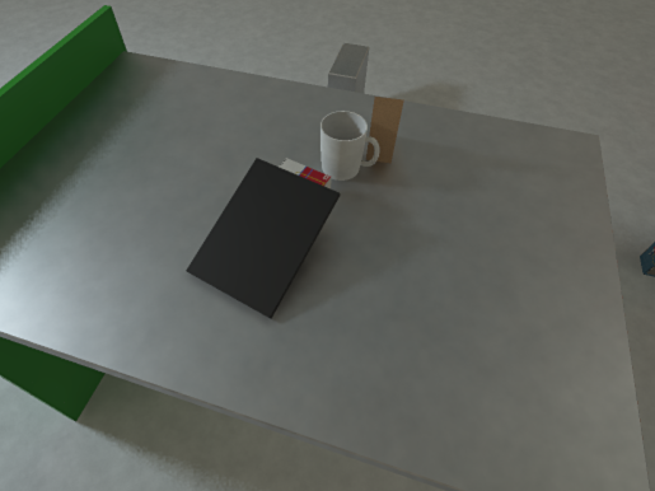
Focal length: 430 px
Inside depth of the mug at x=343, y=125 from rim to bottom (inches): 4
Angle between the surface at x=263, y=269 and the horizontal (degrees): 20
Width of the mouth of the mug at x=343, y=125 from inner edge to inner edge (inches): 3
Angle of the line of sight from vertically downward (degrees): 36
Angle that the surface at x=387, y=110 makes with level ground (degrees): 90
